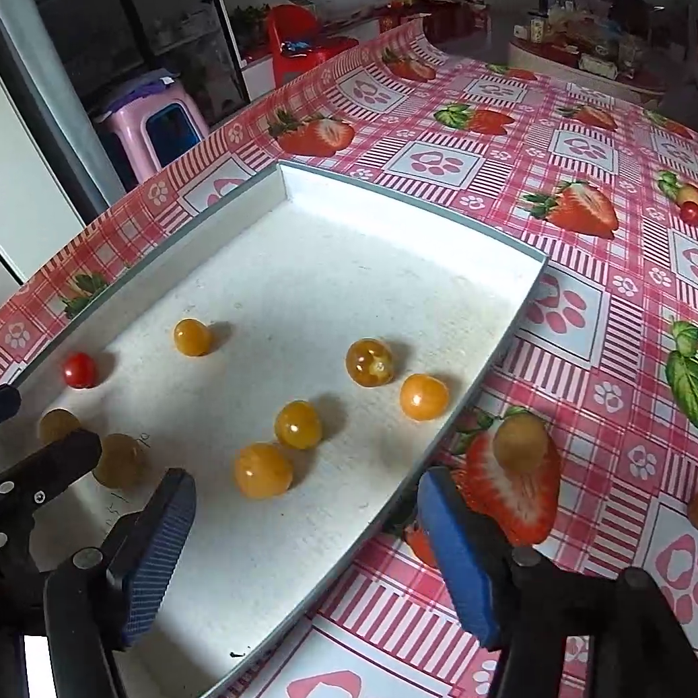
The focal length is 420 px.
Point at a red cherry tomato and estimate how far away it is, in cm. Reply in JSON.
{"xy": [78, 367], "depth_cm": 22.8}
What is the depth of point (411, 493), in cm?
17.5
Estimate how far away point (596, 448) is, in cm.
16.6
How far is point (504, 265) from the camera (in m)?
0.214
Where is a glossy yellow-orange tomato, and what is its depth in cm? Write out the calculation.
Location: (369, 364)
Edges: (369, 338), (369, 386)
Apparent span = 386 - 338 = 48 px
Physical span ≈ 2.3 cm
Distance from the camera = focal length * physical span / apparent span = 420 * 2.3 / 48 = 20.1 cm
